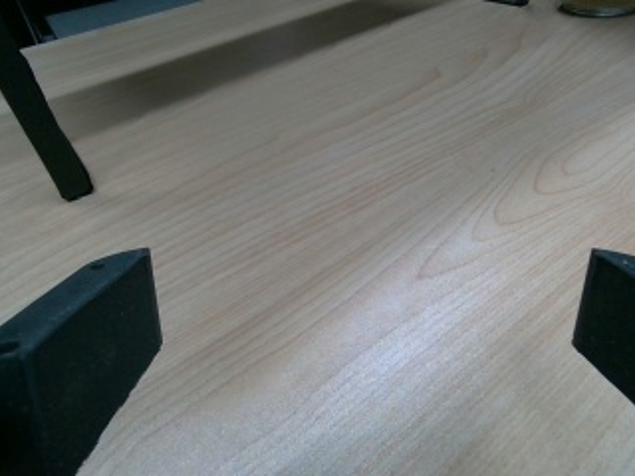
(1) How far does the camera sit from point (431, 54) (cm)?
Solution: 36.9 centimeters
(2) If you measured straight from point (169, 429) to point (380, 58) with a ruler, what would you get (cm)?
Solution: 33.2 centimeters
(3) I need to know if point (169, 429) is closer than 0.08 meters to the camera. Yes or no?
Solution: no
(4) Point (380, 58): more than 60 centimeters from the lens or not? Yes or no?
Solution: no
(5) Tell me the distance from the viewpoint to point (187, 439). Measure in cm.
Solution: 13.4 centimeters
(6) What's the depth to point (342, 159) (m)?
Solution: 0.251 meters
